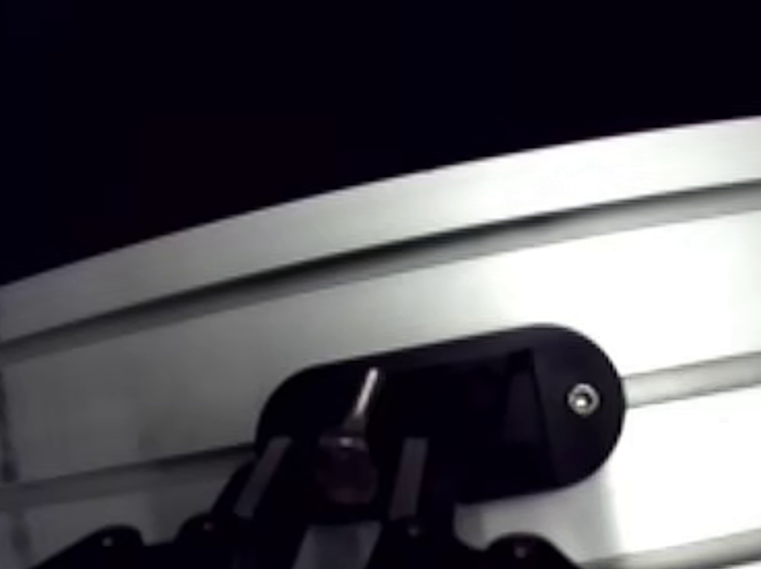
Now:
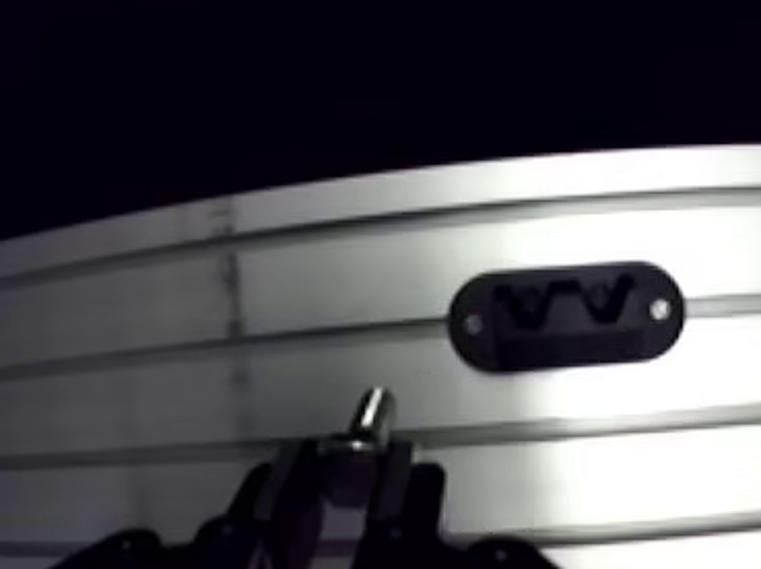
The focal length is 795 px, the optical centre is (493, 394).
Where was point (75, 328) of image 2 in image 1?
out of view
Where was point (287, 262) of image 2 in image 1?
[60, 376]
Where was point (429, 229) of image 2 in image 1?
[235, 310]
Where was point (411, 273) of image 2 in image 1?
[214, 377]
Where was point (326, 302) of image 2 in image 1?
[110, 428]
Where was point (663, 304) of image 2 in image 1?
[586, 391]
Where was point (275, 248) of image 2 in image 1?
[48, 357]
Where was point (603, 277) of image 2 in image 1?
[490, 355]
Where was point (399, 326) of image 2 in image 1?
[207, 457]
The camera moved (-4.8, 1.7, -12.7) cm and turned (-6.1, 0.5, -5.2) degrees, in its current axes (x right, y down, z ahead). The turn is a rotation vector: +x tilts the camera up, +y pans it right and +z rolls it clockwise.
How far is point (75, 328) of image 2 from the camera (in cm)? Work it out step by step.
Match in image 1: out of view, so can't triangulate
Depth by eye ≈ 37.1 cm
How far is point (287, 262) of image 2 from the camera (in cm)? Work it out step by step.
Match in image 1: (60, 376)
Lens distortion: too large to triangulate
Depth by eye ≈ 35.9 cm
